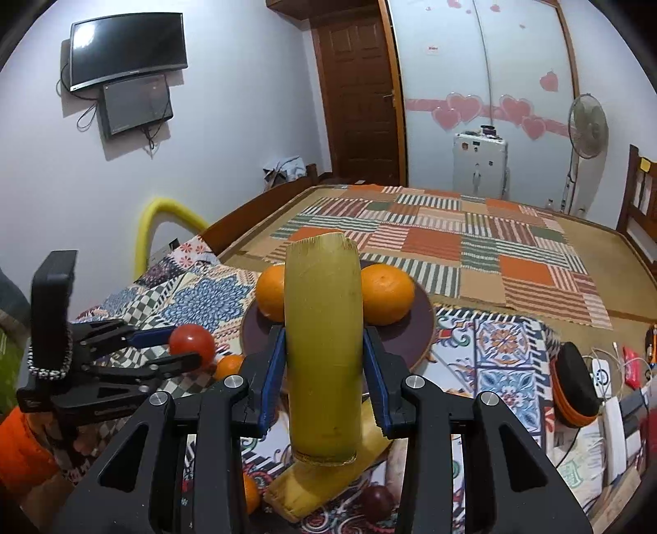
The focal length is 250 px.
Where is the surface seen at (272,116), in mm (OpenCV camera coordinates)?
(-407, -1329, 1849)

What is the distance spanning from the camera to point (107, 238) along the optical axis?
0.901 metres

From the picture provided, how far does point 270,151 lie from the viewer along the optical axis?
1918 millimetres

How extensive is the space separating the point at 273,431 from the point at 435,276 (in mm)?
552

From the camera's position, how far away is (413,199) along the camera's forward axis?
1.052 m

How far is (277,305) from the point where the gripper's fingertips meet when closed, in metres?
0.116

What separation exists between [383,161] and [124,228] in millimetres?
2408

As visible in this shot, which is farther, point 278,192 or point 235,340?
point 278,192

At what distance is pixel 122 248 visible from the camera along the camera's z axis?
985 mm

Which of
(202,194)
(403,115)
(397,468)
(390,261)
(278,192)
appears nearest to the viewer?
(397,468)

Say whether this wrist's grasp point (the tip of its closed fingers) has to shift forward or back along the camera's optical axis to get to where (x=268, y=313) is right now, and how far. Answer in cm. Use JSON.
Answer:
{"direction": "forward", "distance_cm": 11.8}

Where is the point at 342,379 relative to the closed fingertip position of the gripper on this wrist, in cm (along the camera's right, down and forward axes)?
(0.8, 0.8, -3.0)

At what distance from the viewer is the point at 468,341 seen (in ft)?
0.716

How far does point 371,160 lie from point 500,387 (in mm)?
2716

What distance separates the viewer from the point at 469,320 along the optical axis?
24.0 centimetres

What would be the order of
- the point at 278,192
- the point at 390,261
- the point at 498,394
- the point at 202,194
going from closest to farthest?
1. the point at 498,394
2. the point at 390,261
3. the point at 278,192
4. the point at 202,194

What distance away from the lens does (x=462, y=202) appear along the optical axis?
3.214 ft

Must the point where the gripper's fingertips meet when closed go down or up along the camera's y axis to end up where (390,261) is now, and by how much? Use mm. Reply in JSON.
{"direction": "up", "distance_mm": 69}

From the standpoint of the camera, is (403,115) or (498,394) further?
(403,115)

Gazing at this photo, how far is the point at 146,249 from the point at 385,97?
243.0 centimetres

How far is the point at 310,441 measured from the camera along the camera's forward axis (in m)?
0.098

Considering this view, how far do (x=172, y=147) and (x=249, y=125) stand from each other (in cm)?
71.2

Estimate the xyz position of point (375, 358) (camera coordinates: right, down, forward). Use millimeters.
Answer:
(21, 33, 92)

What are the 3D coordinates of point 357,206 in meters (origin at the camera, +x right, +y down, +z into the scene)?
(0.158, -0.282, 1.049)

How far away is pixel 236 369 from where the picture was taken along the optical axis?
0.198 meters

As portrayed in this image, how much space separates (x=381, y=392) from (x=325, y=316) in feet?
0.124

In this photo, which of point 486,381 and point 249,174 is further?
point 249,174
